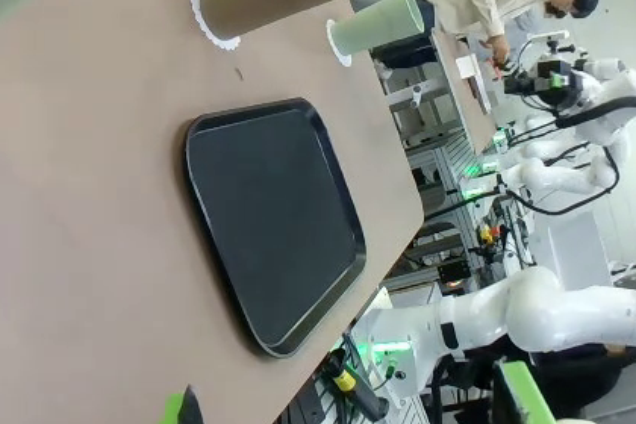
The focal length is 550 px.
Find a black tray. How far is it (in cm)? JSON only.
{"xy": [273, 202], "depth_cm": 63.9}
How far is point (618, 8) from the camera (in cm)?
430.7
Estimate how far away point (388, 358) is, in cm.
102.1
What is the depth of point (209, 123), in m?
0.551
